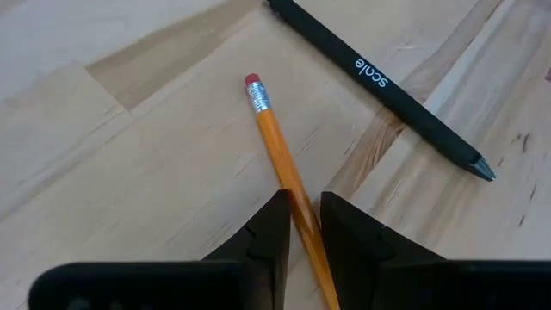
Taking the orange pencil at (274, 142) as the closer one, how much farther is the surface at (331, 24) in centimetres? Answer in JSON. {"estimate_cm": 2.2}
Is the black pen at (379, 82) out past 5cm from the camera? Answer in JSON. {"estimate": true}
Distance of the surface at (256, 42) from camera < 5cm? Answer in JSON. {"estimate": false}
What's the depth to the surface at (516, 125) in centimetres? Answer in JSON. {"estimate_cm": 10.9}
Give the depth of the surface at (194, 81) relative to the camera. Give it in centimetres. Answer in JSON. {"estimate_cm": 10.2}
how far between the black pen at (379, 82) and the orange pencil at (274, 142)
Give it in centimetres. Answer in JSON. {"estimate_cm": 4.7}
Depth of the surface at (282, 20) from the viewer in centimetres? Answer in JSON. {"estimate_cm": 11.5}
